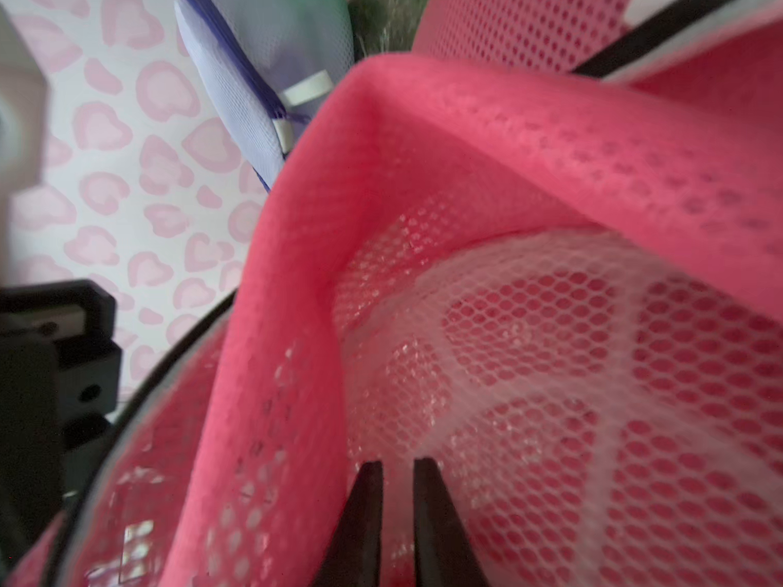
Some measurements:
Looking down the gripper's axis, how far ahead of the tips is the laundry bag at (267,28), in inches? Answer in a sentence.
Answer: Only counting the approach direction, the laundry bag at (267,28) is forward of the fingertip plane by 9.5 in.
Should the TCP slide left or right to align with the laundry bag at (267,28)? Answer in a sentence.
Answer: To center on the laundry bag at (267,28), the arm must translate left.
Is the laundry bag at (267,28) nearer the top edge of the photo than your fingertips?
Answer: Yes.
